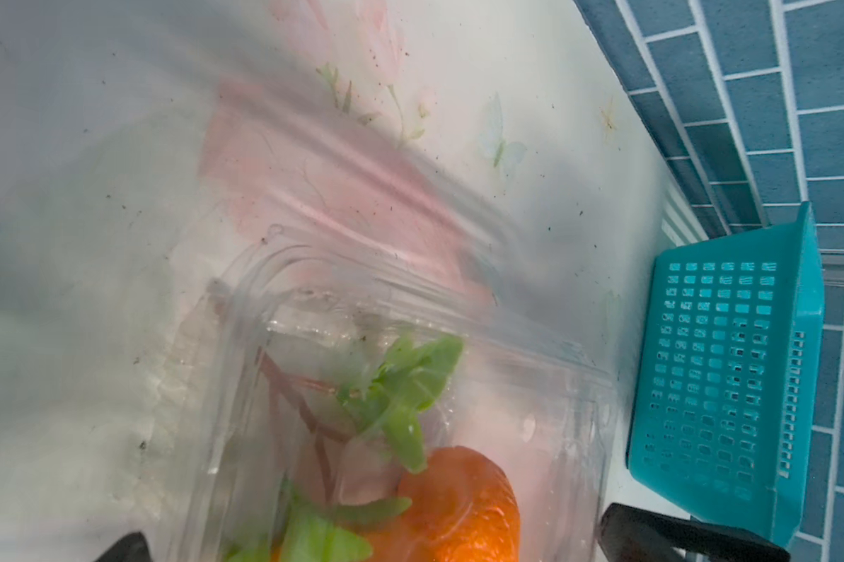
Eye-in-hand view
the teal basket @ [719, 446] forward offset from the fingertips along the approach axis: 8.0 inches
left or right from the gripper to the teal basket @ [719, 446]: Right
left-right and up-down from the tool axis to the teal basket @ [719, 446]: Right 10.0 inches, down 7.5 inches
